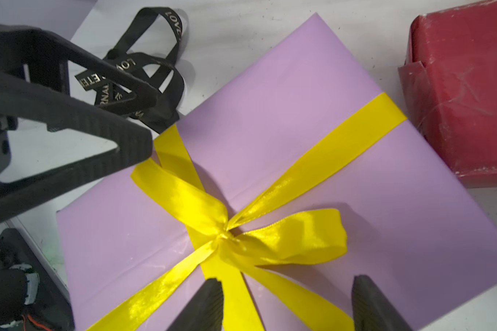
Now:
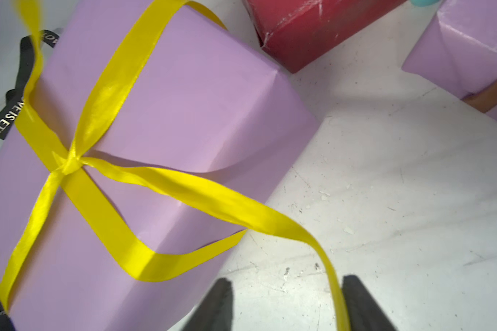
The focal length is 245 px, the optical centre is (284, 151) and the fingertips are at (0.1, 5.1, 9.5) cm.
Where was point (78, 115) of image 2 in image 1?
[237, 191]
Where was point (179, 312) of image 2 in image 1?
out of view
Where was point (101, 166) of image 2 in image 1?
[282, 285]
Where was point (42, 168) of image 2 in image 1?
[173, 223]
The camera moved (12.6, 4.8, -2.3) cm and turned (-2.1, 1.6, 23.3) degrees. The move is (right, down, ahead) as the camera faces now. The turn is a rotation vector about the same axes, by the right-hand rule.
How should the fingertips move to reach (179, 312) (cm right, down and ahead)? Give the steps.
Same point in image 1: out of view, so can't triangulate
Estimated depth ≈ 22.1 cm
Right of the camera ≈ -9.5 cm
Down from the camera ≈ 13.6 cm
From the fingertips = (right, down, depth) - fingertips = (-9.5, 13.6, 22.1) - (0.1, 5.1, 9.5) = (-9.6, 8.5, 12.6) cm
If I closed now, would that point be between the fingertips? no
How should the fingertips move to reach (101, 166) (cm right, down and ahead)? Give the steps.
Same point in image 1: (282, 285)
Lens distortion: small
Corrected for the turn = (282, 285) rotated by (2.1, -1.6, -23.3) degrees = (326, 265)
Parallax in x = 326 - 101 = 225 px
Pixels from centre = 326 - 284 = 42 px
Depth = (focal length * move right - pixels from centre * move ahead) / parallax = (245 * 12.6 - 42 * (-2.3)) / 225 = (3087 - (-96.6)) / 225 = 3183.6 / 225 = 14.1 cm
Right of the camera = (x - centre x) * depth / focal length = (101 - 284) * 14.1 / 245 = -10.5 cm
Down from the camera = (y - centre y) * depth / focal length = (166 - 151) * 14.1 / 245 = 0.9 cm
From the fingertips = (right, down, depth) - fingertips = (-10.5, 0.9, 14.1) - (0.1, 5.1, 9.5) = (-10.6, -4.2, 4.6) cm
If I closed now, would that point be between the fingertips? no
